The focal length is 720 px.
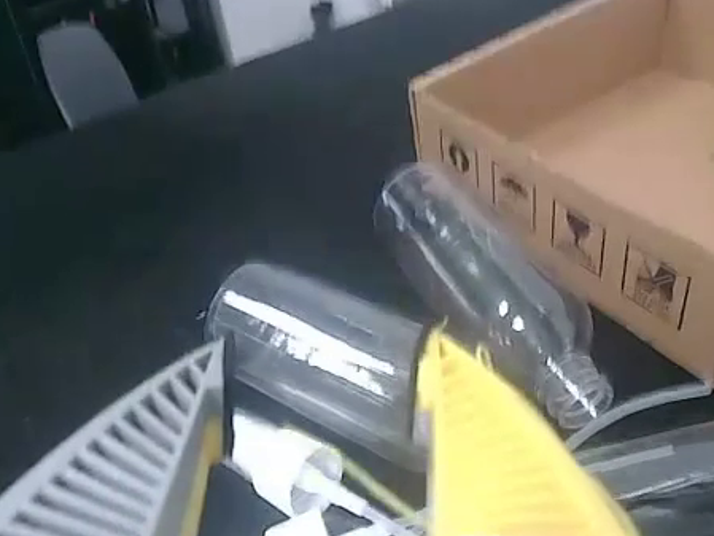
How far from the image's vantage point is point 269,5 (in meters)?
1.809

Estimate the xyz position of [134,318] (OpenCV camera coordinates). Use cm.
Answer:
(-9.5, 2.2, 30.3)

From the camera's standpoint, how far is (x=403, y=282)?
300 mm

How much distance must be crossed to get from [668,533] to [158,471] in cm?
17.4

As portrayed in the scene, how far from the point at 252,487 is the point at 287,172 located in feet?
0.569

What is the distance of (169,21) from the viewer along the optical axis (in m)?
1.685

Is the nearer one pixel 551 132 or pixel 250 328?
pixel 250 328

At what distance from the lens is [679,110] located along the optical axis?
0.391m

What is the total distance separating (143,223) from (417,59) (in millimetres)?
193

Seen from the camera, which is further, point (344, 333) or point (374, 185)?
point (374, 185)

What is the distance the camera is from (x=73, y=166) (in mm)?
402

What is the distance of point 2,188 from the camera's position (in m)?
0.396

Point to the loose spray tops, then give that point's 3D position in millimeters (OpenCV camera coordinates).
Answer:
(287, 466), at (-21, 60, 220)

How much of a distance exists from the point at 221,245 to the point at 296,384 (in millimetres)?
115

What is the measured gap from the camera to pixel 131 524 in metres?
0.085

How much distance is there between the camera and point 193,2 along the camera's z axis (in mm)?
1669

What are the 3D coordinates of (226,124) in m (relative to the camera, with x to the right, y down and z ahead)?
(-0.075, -0.082, 0.408)
